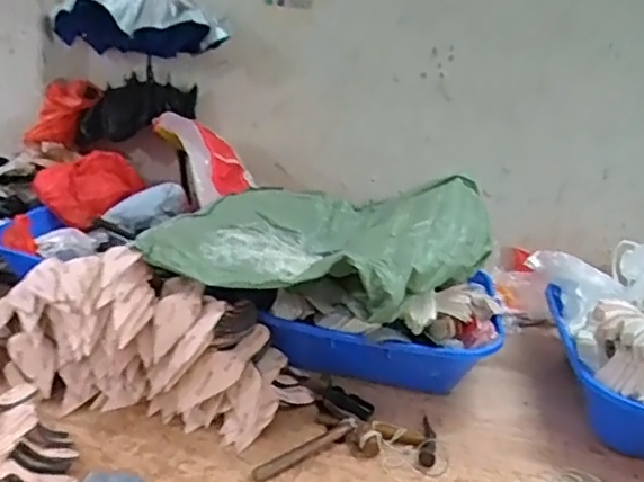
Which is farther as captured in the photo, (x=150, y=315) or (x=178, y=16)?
(x=178, y=16)

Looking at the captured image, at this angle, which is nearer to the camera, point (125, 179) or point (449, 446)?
point (449, 446)

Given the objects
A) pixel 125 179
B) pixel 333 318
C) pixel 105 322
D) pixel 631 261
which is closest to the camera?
pixel 105 322

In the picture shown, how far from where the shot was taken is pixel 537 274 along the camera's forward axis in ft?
5.385

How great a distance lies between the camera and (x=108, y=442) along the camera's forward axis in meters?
1.134

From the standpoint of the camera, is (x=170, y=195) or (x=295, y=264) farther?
(x=170, y=195)

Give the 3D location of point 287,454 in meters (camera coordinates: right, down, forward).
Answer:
(-0.062, 0.387, 1.136)

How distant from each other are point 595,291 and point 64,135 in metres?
1.588

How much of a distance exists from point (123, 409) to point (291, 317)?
0.379m

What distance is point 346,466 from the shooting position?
1.156 metres

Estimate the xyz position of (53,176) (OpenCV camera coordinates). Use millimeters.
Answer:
(-734, -177, 1710)

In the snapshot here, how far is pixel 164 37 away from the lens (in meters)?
1.881

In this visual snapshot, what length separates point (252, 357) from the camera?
1218 mm

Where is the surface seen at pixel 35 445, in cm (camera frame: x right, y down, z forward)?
(-46.3, 33.0, 101.1)

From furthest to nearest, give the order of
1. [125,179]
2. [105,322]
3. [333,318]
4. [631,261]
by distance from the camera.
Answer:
[125,179] > [631,261] > [333,318] > [105,322]

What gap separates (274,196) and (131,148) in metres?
0.725

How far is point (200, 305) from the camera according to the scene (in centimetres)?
118.7

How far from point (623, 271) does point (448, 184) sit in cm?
52.1

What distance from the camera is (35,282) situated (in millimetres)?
1218

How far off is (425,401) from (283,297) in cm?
38.0

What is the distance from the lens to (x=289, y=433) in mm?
1265

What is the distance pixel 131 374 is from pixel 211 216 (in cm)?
41.0

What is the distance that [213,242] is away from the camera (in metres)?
1.358
